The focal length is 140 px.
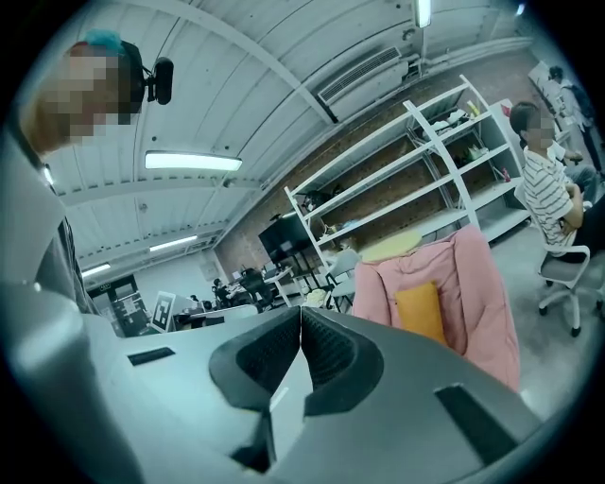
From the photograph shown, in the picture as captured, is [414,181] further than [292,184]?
No

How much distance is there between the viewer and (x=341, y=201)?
7.483 ft

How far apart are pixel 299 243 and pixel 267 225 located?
1.242 meters

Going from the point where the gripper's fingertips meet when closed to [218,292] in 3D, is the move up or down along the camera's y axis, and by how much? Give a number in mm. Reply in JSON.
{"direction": "down", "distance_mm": 1361}

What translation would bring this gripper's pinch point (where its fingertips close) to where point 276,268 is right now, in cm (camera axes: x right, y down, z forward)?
(-59.2, 59.9, 302.7)

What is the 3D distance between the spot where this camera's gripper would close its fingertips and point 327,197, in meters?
2.164

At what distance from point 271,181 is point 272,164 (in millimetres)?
386

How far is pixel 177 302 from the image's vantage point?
171 millimetres

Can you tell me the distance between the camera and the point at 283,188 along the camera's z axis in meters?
2.913

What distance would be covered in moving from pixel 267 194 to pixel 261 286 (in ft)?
6.692

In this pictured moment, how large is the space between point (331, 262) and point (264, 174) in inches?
94.96

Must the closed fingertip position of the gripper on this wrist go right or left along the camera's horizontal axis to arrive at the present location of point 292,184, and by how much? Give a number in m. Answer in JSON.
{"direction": "left", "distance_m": 0.209}

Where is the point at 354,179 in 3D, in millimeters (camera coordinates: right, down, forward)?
(842, -990, 2154)

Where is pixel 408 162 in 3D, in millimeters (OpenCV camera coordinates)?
(1482, -1093, 1593)

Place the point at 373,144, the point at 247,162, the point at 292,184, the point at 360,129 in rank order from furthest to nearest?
the point at 292,184 > the point at 247,162 > the point at 360,129 > the point at 373,144

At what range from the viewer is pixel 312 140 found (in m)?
2.204

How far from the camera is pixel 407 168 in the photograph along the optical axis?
170.1cm

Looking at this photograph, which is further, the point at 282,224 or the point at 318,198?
the point at 282,224

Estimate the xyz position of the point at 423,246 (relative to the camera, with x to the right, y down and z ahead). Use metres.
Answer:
(0.581, 0.031, 0.569)

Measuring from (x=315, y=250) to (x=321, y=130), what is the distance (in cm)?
228.1

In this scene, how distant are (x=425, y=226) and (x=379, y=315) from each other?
157.1 cm

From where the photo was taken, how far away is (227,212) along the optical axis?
3773mm

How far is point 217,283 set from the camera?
353.3 cm

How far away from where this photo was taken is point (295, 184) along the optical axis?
2.745 metres

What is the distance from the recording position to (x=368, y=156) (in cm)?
191.7

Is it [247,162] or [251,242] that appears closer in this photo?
[247,162]

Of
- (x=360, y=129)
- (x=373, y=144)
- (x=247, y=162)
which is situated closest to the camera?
(x=373, y=144)
